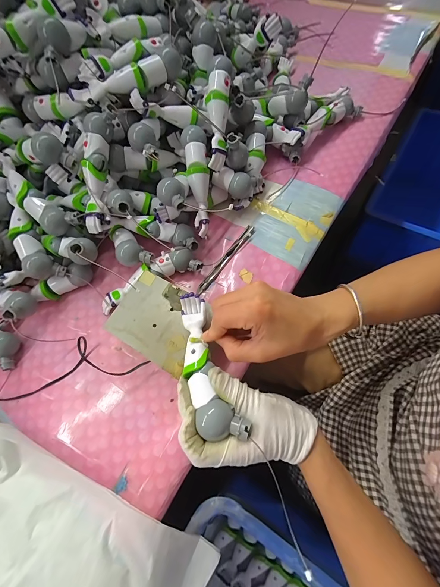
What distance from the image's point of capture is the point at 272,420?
0.801ft

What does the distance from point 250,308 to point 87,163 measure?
295 millimetres

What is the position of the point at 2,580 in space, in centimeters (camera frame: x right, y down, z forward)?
(-22.5, 29.8, 27.8)

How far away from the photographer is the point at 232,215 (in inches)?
17.11

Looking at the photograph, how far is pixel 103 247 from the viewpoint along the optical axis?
1.466 feet

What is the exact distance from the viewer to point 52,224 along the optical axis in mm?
365

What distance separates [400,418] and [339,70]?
0.64 metres

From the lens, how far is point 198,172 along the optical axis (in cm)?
36.6

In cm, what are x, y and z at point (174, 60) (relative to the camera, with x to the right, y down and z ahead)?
(-6.1, -31.2, 35.9)

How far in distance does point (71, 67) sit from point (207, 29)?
202mm

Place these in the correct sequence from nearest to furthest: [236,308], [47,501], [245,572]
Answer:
1. [236,308]
2. [47,501]
3. [245,572]

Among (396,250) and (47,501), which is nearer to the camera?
(47,501)

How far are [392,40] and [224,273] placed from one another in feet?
1.99

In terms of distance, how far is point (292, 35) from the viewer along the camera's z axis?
0.57 m

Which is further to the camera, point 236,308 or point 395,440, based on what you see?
point 395,440

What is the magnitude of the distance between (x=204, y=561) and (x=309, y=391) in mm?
278

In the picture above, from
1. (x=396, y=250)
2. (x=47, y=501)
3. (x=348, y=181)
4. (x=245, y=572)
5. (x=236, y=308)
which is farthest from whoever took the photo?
(x=396, y=250)

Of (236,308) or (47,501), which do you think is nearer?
(236,308)

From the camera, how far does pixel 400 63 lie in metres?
0.52

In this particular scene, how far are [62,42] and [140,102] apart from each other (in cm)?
12.8

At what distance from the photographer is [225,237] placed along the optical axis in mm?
423

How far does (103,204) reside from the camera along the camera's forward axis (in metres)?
0.36

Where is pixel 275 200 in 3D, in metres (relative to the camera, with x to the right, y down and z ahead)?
(0.091, -0.152, 0.436)
